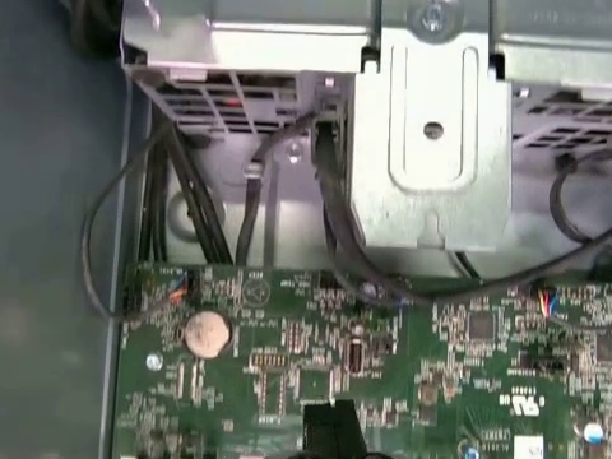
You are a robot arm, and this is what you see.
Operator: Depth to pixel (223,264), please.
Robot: It's roughly 23.2 centimetres from the lens.
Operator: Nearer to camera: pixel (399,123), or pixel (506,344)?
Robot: It's pixel (399,123).
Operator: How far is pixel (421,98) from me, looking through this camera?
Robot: 15.3 centimetres or so.
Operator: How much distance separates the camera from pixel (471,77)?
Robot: Looks like 15.3 centimetres.
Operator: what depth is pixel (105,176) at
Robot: The camera is 20.6 centimetres from pixel (105,176).
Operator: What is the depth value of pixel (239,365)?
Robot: It's 22.8 centimetres away.
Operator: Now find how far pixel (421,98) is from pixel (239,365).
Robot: About 14.1 centimetres, straight-line.
